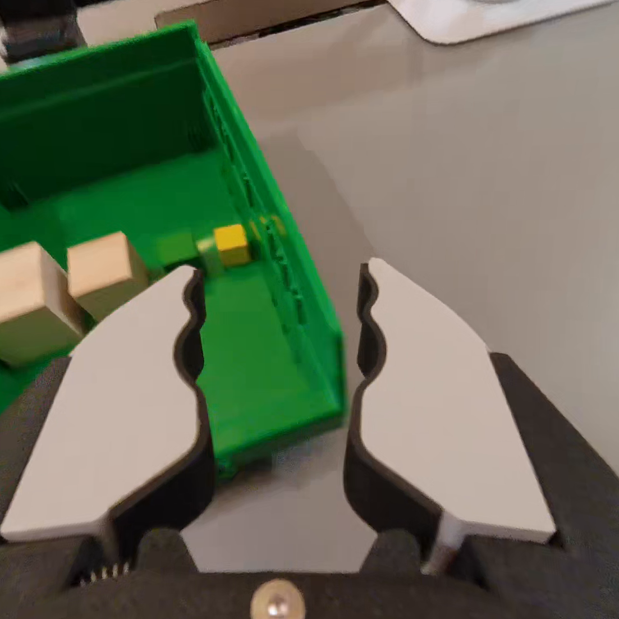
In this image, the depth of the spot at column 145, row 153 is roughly 38 cm.
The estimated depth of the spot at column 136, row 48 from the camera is 32 cm.
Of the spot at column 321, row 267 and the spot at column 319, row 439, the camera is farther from the spot at column 321, row 267.
